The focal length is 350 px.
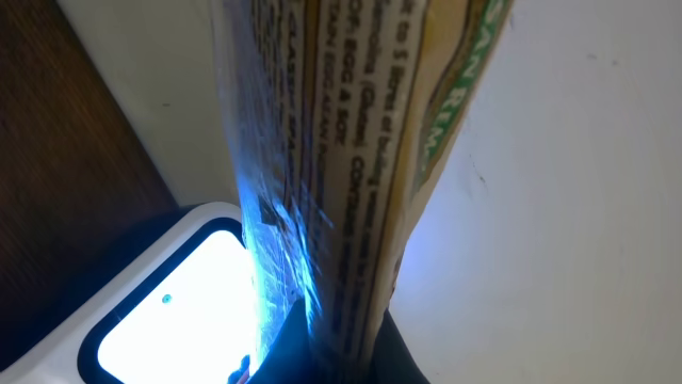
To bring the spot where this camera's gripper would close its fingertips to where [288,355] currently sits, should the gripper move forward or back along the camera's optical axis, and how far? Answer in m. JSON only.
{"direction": "back", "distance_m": 0.033}

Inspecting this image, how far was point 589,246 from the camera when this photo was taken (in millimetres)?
170

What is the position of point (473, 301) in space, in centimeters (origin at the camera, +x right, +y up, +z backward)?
(8.2, -6.7, -20.7)

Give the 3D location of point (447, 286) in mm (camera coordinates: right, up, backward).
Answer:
(66, -58, -209)

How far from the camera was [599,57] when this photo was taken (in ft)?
0.449

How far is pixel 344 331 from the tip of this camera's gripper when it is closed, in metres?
0.034

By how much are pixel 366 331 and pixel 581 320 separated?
18.6cm

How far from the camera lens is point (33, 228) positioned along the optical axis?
17.4 cm

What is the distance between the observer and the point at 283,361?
0.198 ft

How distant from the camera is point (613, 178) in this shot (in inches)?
6.06

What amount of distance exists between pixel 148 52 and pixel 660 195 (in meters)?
0.276

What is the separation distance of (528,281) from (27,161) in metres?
0.274

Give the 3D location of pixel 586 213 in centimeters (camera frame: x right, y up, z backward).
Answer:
(11.9, -1.1, -16.4)

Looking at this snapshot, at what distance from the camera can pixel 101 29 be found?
21.2 cm

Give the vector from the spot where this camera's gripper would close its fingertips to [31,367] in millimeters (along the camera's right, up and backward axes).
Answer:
(-105, -26, -23)

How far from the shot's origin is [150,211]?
229 mm

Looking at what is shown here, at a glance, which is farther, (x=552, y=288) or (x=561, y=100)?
(x=552, y=288)

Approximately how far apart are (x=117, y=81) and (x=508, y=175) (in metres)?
0.243

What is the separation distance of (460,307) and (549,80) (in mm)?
137

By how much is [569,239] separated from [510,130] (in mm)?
65

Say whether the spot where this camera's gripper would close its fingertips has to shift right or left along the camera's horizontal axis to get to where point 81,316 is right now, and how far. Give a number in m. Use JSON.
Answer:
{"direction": "left", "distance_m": 0.095}

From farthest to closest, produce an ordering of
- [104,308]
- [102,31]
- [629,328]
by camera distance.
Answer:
1. [102,31]
2. [629,328]
3. [104,308]

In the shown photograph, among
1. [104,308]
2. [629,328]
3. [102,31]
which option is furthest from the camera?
[102,31]

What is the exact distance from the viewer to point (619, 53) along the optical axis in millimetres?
134

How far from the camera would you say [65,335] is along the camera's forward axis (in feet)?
0.406
